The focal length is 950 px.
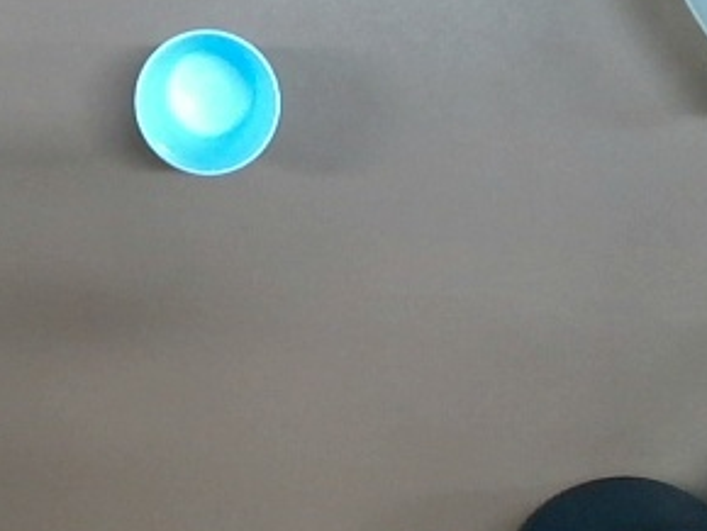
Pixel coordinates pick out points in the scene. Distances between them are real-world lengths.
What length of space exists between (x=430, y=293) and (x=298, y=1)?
0.20m

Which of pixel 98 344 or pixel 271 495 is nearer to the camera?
pixel 98 344

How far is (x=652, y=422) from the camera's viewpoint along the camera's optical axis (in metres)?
0.65

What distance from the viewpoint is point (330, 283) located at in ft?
1.97

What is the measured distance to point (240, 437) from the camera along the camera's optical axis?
2.036 feet

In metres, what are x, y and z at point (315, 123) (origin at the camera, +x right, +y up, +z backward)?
(-0.024, 0.087, -0.576)

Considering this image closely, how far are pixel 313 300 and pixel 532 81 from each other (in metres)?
0.19

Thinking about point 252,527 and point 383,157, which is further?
point 252,527

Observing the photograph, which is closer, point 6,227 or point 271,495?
point 6,227

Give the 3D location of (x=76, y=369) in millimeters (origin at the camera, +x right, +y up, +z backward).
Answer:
(-179, -67, -596)

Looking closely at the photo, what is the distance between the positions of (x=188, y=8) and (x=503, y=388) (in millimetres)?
311

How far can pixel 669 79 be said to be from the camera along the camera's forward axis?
0.59 m

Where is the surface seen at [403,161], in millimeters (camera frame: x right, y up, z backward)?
(29, 64, -590)

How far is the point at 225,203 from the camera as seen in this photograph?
0.58m

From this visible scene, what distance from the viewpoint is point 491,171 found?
1.959ft

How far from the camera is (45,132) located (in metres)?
0.56

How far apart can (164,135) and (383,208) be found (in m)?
0.15

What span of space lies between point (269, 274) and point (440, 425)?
15.0 cm

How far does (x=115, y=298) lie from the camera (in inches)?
23.11

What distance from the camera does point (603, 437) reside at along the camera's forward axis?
64.9 centimetres

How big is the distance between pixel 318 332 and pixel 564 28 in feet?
0.78
